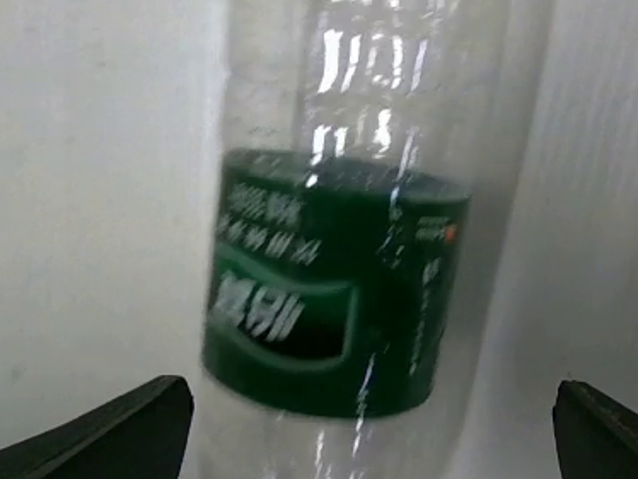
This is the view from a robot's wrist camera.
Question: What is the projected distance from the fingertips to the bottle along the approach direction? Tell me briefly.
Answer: Still 0.105 m.

